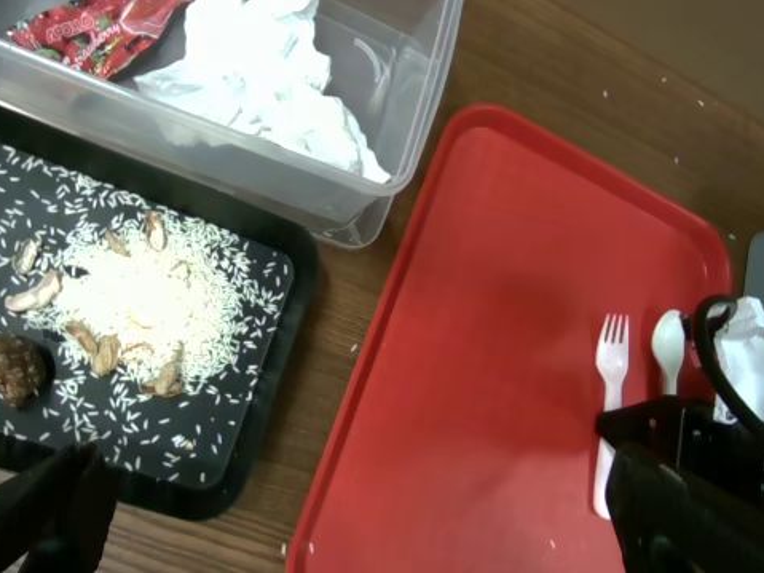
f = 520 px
### Can you tell how far the red wrapper is from the camera? Round it. Say it as you would aloud.
thirty-five centimetres

### If the gripper moves 18 centimetres in the direction it points, is it still short of the red serving tray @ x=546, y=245, or not?
yes

### Say the move that gets the fingers lined up with the red wrapper. Round it. Say it as you would aloud.
nineteen centimetres left, seven centimetres up

### right of the claw: the red serving tray?
yes

